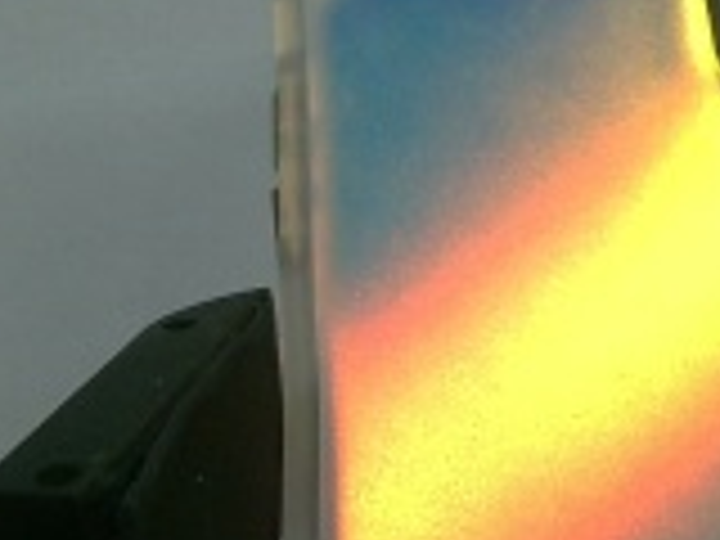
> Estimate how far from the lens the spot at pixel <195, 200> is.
21.0 centimeters.
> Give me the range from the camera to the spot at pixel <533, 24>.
9.9 centimeters.
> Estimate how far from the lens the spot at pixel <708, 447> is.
8.1 centimeters.
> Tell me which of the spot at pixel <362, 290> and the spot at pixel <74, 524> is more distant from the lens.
The spot at pixel <362, 290>.
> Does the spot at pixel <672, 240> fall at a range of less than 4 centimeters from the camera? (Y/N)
N.
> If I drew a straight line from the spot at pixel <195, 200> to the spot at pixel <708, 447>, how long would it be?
14.7 centimeters.
